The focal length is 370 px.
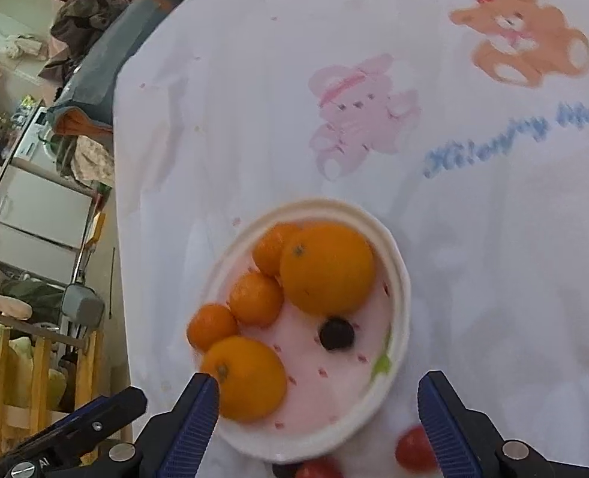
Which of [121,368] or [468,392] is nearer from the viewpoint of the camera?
[468,392]

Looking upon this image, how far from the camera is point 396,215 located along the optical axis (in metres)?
0.251

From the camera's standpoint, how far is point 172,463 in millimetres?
73

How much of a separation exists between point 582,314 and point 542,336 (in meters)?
0.026

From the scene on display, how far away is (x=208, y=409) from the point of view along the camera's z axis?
103 millimetres

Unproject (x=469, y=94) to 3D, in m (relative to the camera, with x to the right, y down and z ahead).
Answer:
(0.130, -0.114, 0.244)

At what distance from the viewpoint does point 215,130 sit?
17.83 inches

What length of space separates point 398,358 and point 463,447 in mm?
127

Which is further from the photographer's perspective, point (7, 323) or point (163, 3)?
point (7, 323)

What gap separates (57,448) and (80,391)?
1507mm

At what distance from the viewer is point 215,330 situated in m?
0.277

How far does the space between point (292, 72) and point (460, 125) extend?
0.230m

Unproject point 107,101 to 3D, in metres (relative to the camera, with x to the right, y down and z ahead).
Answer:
(-0.297, -0.225, 0.507)

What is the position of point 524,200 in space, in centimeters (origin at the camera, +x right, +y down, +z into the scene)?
(13.7, -2.7, 19.1)

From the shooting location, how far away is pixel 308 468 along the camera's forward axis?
202 millimetres

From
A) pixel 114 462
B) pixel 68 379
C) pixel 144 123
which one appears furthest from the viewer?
pixel 68 379

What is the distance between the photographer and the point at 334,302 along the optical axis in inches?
9.05

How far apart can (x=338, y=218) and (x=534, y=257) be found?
0.141 m

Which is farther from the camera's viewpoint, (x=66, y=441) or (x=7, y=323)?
(x=7, y=323)

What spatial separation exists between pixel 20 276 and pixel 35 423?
1.136m

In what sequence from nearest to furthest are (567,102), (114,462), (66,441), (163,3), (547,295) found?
(114,462), (66,441), (547,295), (567,102), (163,3)

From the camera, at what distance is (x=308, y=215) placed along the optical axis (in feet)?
0.955

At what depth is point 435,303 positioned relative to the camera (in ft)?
0.687
